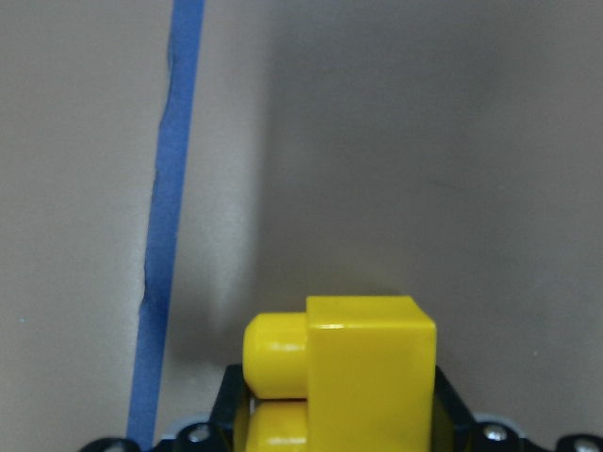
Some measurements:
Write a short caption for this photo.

Toy brick above a taped tabletop

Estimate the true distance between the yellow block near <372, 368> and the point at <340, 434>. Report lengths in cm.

It's about 2.2 cm.

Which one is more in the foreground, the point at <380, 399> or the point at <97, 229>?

The point at <380, 399> is closer.

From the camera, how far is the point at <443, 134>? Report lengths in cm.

15.2 cm or so.

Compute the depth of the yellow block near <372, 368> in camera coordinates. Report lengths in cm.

I'd say 12.7 cm.

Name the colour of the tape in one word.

Blue

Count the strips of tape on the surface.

one strip

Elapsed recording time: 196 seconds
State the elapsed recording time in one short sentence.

The elapsed recording time is 196 seconds.

